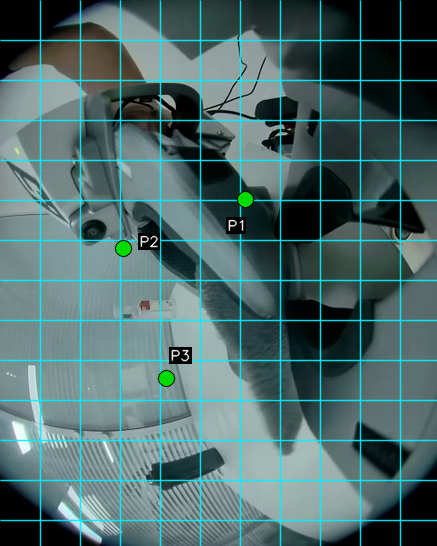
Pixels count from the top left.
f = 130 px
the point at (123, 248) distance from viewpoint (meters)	0.647
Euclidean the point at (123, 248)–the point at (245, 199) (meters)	0.828
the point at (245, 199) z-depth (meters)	0.051
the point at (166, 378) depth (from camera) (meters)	0.410
